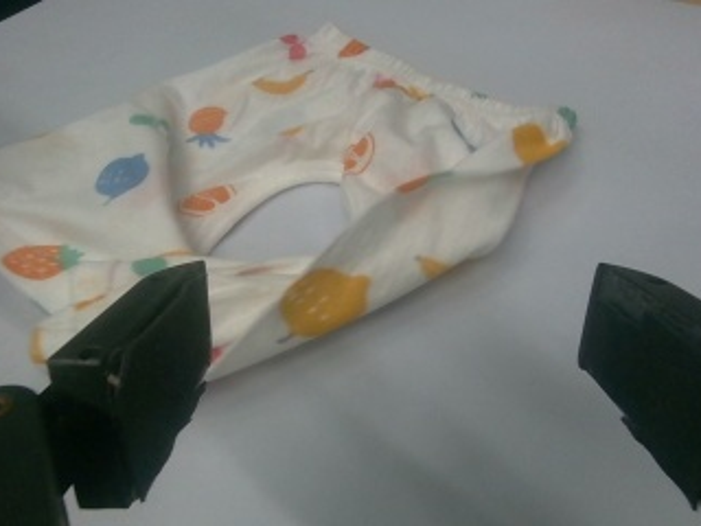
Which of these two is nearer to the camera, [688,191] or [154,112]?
[688,191]

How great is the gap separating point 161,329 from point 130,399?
1.2cm

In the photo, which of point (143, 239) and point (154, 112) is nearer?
point (143, 239)

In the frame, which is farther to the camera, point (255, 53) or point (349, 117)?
point (255, 53)

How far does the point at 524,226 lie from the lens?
21.5 centimetres

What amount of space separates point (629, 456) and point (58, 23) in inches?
20.89

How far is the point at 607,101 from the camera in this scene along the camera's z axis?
0.26 meters

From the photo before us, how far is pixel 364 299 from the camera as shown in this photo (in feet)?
0.60

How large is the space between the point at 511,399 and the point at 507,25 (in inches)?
10.32

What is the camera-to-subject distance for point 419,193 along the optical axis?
193mm

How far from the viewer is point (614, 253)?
20.0cm

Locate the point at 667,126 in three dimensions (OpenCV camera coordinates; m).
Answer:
(0.161, -0.070, 0.241)

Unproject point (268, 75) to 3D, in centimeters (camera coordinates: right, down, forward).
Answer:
(-5.5, -12.5, 31.7)

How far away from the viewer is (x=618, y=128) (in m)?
0.24

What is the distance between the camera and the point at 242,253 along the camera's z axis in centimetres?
22.9

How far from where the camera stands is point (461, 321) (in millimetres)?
191

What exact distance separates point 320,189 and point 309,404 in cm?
11.3

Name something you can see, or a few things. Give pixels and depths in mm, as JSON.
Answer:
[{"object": "shorts", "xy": [257, 207], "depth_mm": 246}]
